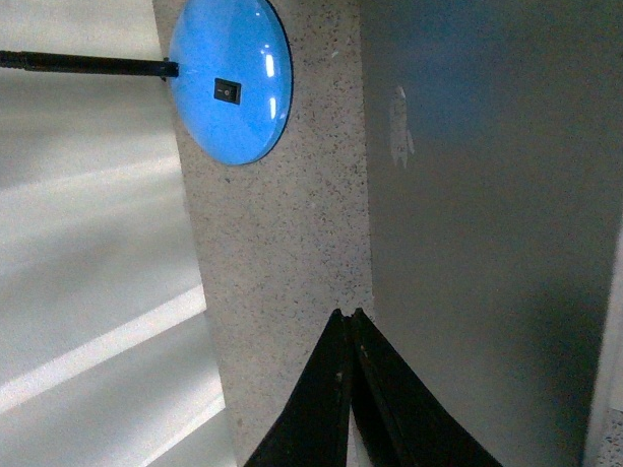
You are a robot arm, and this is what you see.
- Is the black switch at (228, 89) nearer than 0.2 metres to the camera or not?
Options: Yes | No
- No
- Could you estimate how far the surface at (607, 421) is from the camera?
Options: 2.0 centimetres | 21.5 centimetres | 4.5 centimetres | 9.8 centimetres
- 21.5 centimetres
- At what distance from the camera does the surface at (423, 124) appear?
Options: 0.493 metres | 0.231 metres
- 0.231 metres
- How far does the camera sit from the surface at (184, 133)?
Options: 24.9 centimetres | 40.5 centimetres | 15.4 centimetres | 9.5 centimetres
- 40.5 centimetres
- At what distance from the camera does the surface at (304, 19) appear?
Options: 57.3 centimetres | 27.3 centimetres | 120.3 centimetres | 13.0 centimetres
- 27.3 centimetres
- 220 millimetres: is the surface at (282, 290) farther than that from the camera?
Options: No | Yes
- Yes
